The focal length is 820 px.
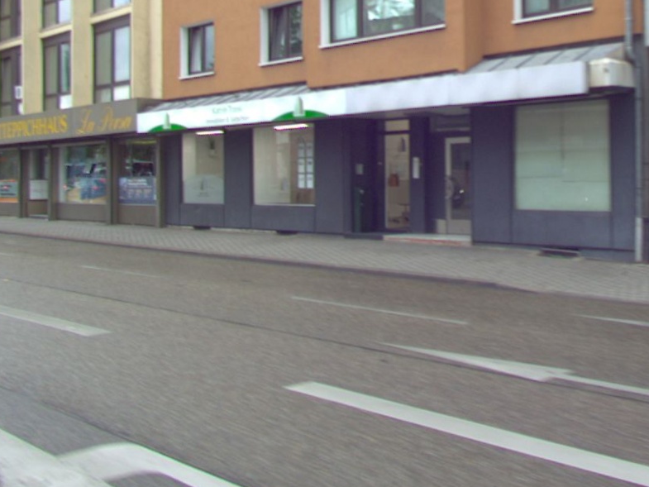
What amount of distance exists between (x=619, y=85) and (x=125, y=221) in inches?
671

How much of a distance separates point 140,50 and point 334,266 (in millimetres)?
12281

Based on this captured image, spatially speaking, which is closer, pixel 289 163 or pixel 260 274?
pixel 260 274

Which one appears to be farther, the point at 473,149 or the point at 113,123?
the point at 113,123

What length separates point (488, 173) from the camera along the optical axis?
1514 centimetres

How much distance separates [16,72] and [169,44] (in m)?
11.3

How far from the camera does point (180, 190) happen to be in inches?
922

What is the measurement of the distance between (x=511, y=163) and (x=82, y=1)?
1770cm

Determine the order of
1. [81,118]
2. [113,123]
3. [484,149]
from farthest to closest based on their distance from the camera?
[81,118] > [113,123] > [484,149]

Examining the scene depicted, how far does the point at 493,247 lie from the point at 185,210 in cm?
1072

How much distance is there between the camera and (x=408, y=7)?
15931mm

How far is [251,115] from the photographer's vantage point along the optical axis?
62.2 feet

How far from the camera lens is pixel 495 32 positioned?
577 inches

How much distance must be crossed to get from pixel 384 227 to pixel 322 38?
170 inches

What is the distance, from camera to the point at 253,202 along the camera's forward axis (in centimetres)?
2089

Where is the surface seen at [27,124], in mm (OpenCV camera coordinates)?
(-9746, -3904, 28777)

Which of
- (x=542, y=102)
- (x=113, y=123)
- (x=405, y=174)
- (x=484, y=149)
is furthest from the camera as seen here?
(x=113, y=123)

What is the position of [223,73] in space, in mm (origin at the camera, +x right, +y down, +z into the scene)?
(-2539, -4241, 21327)

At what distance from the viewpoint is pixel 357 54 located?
1670cm

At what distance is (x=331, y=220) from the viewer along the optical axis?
18.7 metres

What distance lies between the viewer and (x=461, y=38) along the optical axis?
576 inches

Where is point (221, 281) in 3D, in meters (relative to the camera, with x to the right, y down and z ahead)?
(-1.50, 0.54, 12.87)

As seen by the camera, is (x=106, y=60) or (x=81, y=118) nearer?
(x=81, y=118)
